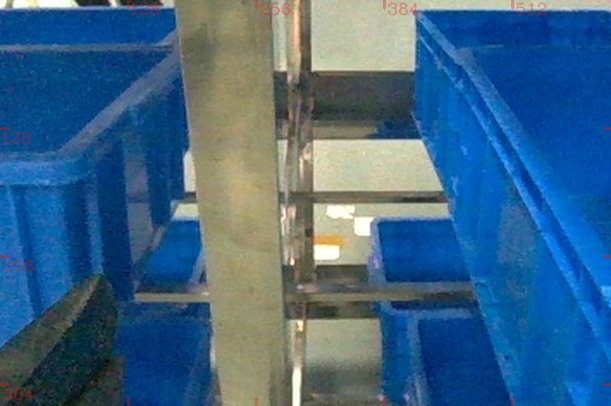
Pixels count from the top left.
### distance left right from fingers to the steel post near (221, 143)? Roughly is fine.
6 cm to the left to line up with the steel post near (221, 143).

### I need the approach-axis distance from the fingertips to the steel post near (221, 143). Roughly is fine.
About 18 cm, forward only.

